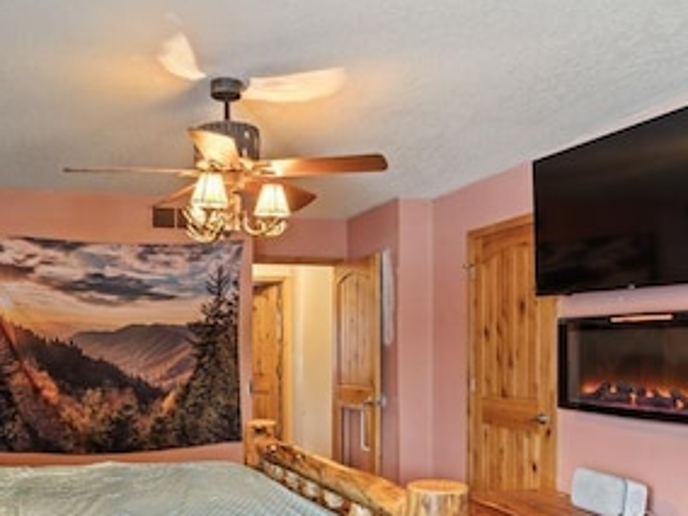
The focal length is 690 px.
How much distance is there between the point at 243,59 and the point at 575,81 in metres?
1.31

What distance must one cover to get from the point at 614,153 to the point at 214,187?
74.0 inches

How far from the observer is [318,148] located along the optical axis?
11.8ft

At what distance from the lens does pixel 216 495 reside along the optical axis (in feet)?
8.55

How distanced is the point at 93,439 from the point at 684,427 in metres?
3.25

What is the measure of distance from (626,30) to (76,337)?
11.0ft

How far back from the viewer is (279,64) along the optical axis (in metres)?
2.54

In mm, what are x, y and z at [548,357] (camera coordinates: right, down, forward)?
(1059, 549, 3829)

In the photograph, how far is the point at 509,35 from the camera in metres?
2.48

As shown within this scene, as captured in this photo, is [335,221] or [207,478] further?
[335,221]

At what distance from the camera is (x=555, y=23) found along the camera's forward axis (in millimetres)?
2419

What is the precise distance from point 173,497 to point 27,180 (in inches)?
93.3

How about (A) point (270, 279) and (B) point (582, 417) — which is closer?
(B) point (582, 417)

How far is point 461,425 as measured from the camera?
14.7 feet

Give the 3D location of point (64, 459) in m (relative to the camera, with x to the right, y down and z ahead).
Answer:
(-1.80, 1.29, 4.10)

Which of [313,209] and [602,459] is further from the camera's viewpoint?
[313,209]

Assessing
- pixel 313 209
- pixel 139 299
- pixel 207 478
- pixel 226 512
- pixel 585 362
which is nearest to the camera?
pixel 226 512

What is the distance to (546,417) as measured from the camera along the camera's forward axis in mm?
3798

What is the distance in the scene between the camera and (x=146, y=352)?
4395mm

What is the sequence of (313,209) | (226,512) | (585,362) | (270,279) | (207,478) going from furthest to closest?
(270,279), (313,209), (585,362), (207,478), (226,512)

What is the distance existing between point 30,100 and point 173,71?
716 millimetres

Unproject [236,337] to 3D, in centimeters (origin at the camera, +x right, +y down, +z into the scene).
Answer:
(-77, 56, 470)

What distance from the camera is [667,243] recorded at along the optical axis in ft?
10.2
